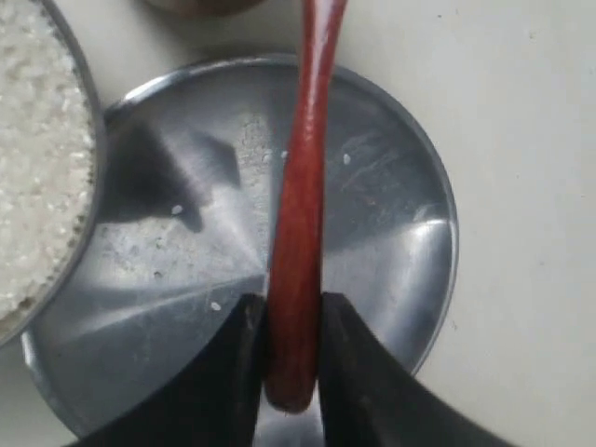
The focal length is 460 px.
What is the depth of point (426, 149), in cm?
22.2
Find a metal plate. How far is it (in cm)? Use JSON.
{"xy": [199, 135], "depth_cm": 19.5}
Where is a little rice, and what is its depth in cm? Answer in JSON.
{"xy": [47, 130], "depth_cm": 13.0}
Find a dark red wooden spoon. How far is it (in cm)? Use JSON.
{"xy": [294, 283], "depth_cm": 10.6}
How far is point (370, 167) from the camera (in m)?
0.226
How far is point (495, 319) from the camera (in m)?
0.294
